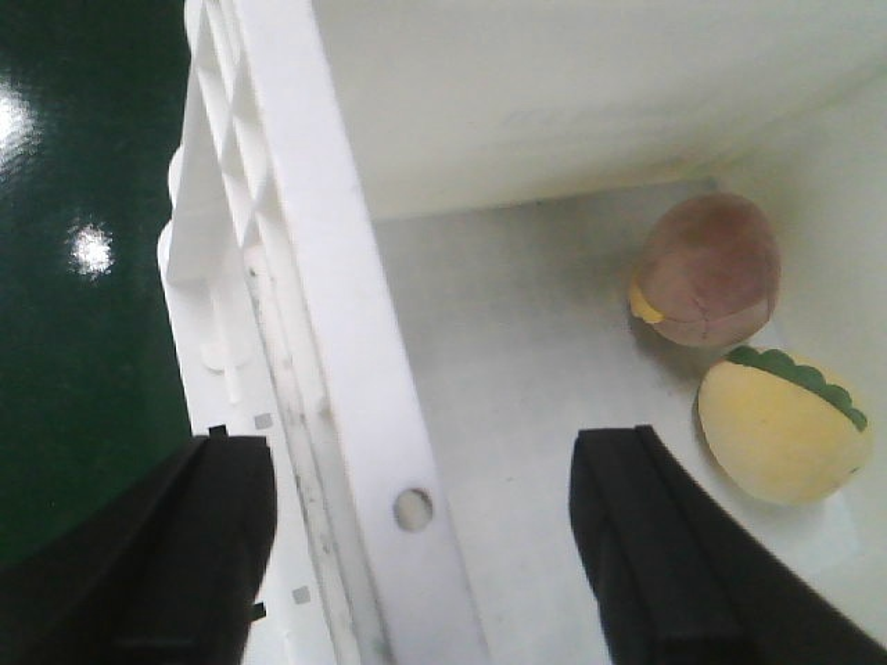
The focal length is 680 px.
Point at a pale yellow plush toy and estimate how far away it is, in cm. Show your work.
Pixel: (776, 435)
Opposite edges: (727, 476), (826, 377)
Span in pixels = √((826 − 727)² + (476 − 377)²) = 140 px
True span ≈ 7.1 cm
Depth = focal length × true span / span in pixels = 680 × 7.1 / 140 = 34.5 cm
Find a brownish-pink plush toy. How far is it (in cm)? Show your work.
Pixel: (708, 265)
Opposite edges: (692, 347), (723, 192)
Span in pixels = √((723 − 692)² + (347 − 192)²) = 158 px
True span ≈ 8.5 cm
Depth = focal length × true span / span in pixels = 680 × 8.5 / 158 = 36.6 cm
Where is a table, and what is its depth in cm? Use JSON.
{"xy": [68, 304], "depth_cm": 35.4}
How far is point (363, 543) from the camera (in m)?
0.092
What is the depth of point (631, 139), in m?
0.368
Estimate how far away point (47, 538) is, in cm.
31.1
